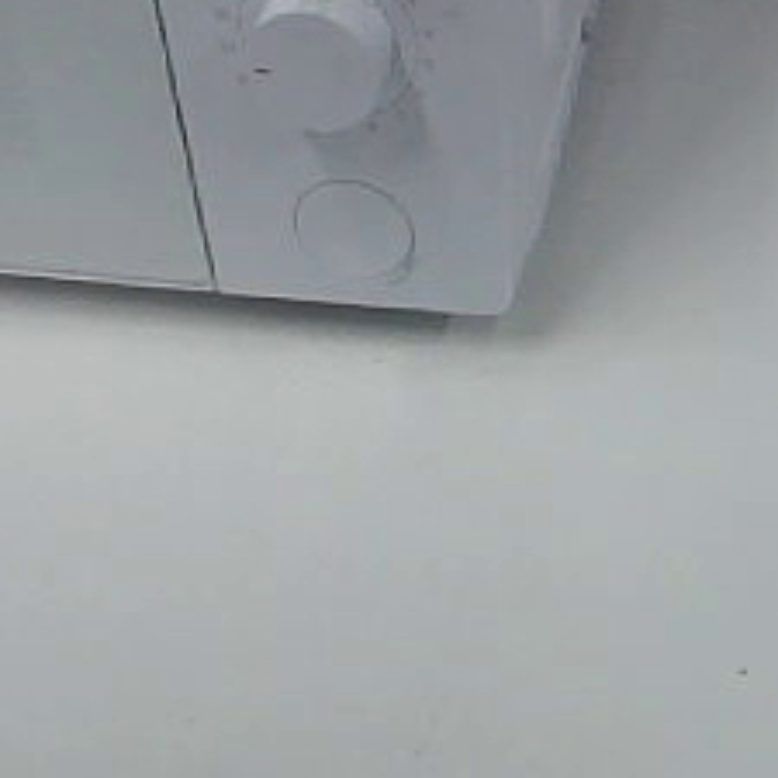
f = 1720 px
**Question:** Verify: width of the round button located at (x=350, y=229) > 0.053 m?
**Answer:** No

